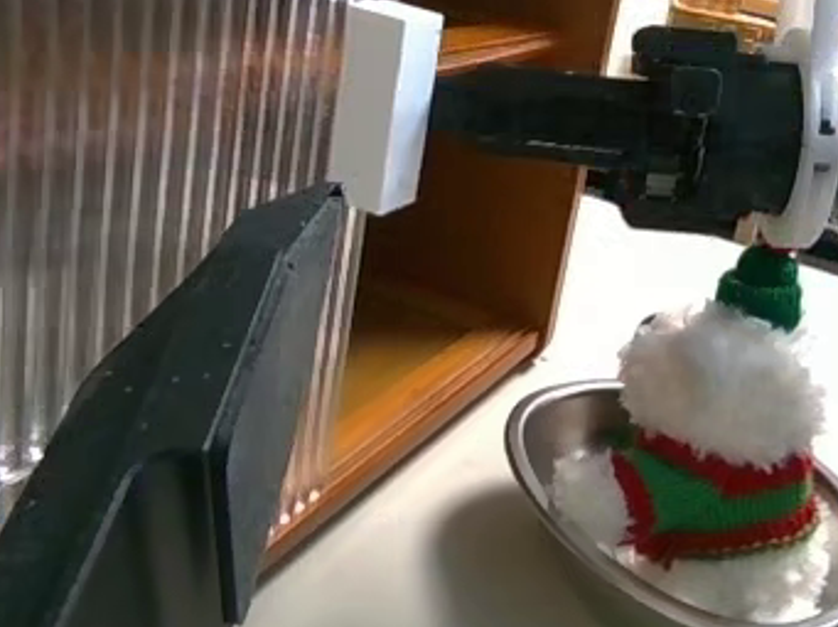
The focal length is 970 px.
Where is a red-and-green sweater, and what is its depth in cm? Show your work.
Position in the image: (694, 502)
Endpoints: (625, 499), (817, 499)
Span in pixels = 817 − 625 = 192 px
Physical span ≈ 7.0 cm
Distance from the camera = focal length × physical span ÷ span in pixels = 970 × 7.0 ÷ 192 = 35.4 cm
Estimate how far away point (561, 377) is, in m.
0.487
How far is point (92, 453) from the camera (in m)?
0.067
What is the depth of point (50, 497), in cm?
6.5
